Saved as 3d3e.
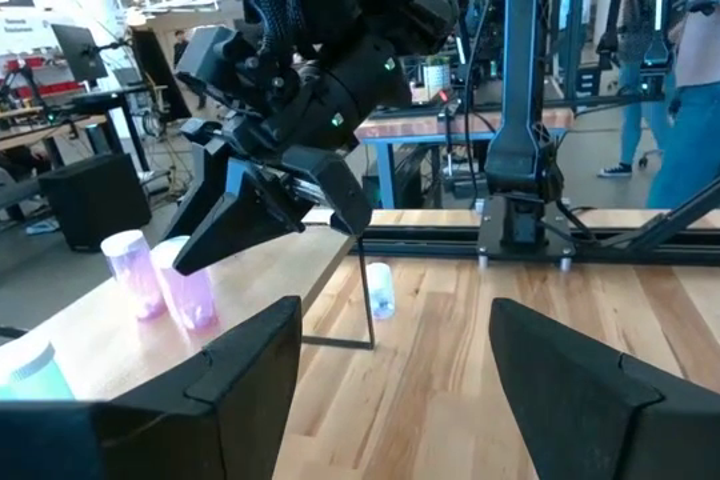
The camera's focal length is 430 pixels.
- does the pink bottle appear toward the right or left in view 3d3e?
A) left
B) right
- A) left
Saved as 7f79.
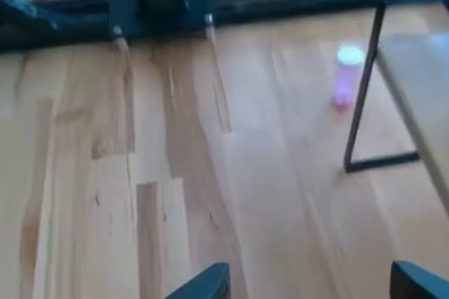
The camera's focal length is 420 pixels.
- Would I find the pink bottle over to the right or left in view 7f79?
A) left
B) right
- B) right
